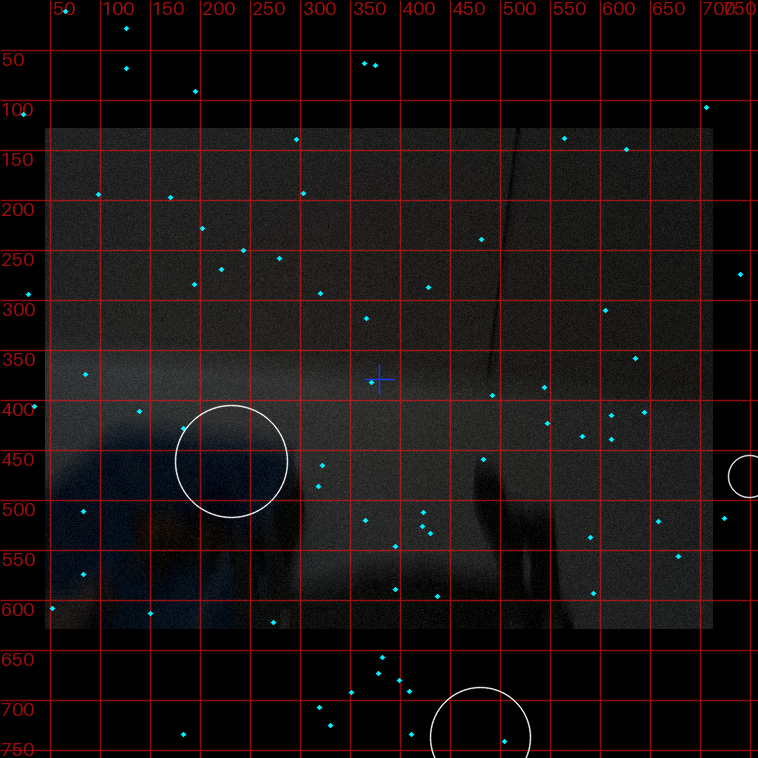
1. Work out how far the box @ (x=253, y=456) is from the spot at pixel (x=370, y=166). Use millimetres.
Approximately 343 mm.
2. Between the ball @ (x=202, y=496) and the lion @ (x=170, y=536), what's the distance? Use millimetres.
Approximately 39 mm.
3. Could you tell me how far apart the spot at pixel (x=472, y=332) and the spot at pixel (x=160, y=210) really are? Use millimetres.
Approximately 442 mm.
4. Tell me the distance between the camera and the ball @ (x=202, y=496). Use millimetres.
Approximately 334 mm.
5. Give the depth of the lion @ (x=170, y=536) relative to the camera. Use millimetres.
Approximately 329 mm.
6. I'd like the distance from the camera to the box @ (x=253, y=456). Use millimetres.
Approximately 351 mm.
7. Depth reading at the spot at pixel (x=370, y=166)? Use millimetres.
Approximately 465 mm.
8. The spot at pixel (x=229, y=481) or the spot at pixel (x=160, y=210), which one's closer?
The spot at pixel (x=229, y=481).
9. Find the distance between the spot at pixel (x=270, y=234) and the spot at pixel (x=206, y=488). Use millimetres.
Approximately 336 mm.
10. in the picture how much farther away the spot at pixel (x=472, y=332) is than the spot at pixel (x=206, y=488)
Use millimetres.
Approximately 206 mm.
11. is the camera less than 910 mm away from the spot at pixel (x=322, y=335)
Yes.
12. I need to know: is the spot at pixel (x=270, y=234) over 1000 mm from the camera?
No.
